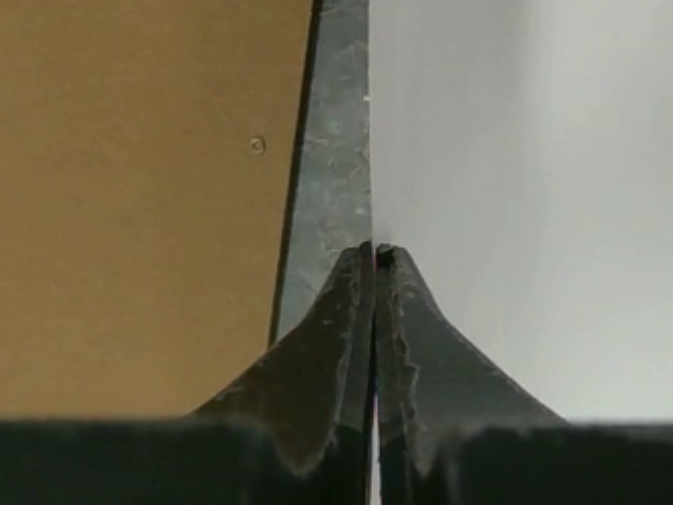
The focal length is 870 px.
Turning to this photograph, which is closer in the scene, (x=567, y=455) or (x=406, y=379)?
(x=567, y=455)

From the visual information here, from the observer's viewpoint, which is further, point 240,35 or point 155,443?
point 240,35

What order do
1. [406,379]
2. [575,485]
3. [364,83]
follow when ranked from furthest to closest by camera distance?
[364,83] > [406,379] > [575,485]

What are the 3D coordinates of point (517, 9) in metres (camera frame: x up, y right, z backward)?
(0.064, 0.048, -0.222)

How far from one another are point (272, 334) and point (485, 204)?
80 millimetres

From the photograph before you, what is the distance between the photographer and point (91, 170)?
10.89 inches

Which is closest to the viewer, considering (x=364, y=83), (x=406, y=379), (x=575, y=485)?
(x=575, y=485)

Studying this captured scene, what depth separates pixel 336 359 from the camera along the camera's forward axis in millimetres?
96

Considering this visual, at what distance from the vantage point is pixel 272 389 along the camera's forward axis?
0.09m

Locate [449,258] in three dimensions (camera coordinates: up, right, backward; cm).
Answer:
(-0.1, 3.2, -24.1)

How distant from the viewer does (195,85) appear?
261mm

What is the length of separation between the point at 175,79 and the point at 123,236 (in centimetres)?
5.3

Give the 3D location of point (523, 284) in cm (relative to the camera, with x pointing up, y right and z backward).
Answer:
(-0.9, 5.2, -23.9)

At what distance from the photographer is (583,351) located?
0.24m

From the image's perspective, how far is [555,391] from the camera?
24.4 cm

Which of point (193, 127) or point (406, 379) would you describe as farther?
point (193, 127)

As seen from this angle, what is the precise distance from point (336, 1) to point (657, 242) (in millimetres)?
112

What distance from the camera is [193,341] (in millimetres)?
279

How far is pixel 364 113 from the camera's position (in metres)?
0.25

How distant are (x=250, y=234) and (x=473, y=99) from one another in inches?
3.17

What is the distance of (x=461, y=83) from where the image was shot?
0.755ft

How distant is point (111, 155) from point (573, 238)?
14.3cm

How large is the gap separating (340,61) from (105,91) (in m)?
0.08
